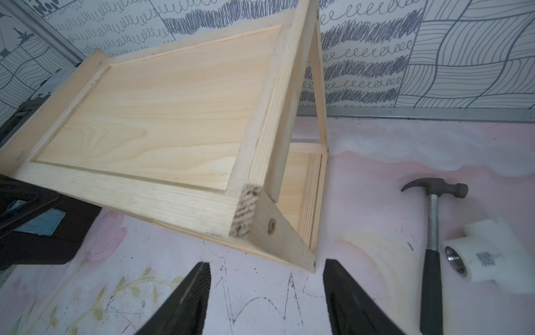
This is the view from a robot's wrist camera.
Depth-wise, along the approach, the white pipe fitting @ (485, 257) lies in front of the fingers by 6 cm.
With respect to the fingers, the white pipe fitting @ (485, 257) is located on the right.
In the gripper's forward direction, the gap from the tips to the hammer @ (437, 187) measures 14 cm.
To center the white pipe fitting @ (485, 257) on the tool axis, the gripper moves 21 cm right and 7 cm down.
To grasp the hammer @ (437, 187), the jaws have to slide right.
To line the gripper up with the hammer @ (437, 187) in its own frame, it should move 22 cm right and 4 cm down.
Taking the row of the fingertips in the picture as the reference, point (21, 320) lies below it.
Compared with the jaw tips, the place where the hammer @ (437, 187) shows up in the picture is higher.
